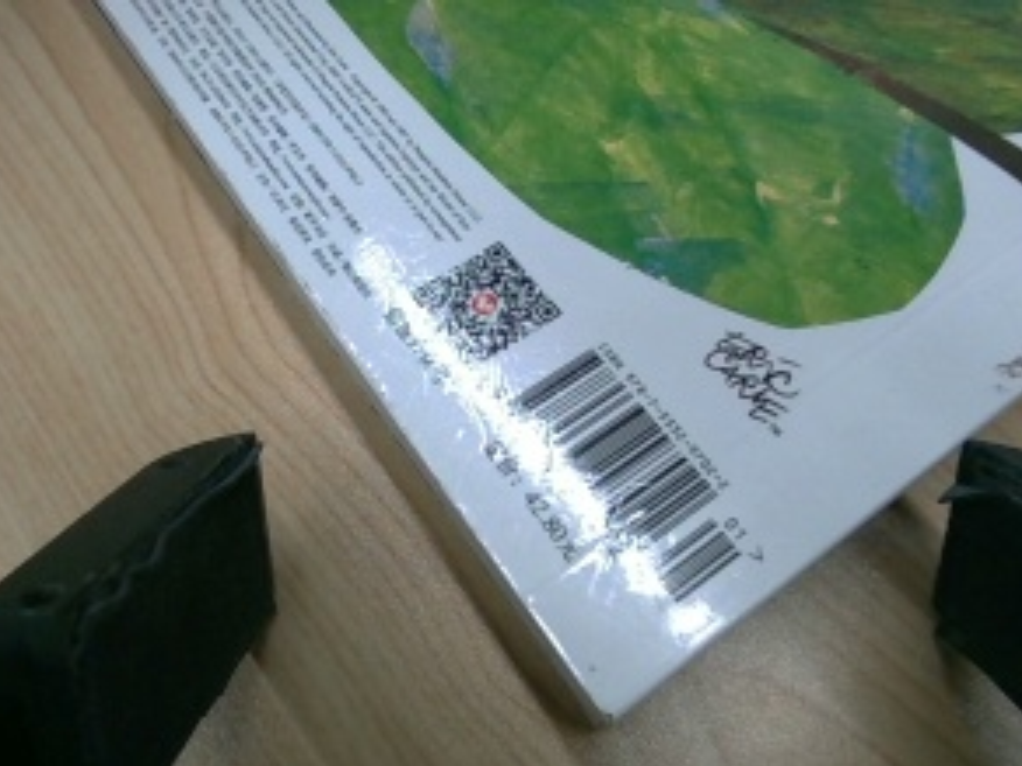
Input: With the gripper opened to 3 centimeters, will the QR code fit between the fingers? Write 1 for yes and 0 for no.
Output: 1
Input: What's the spatial distance between the book seen at 698,243 and the QR code seen at 488,302, in centimeters? Round it. Tell me briefly.
Output: Roughly 3 centimeters.
Input: How far is the book from where the picture was taken, in centimeters? Round it. Tell me briefly.
Output: Somewhere near 9 centimeters.
Input: Depth estimate for the QR code, please. Measure in centimeters. Round it. Answer in a sentence.
Output: It's roughly 9 centimeters from the lens.
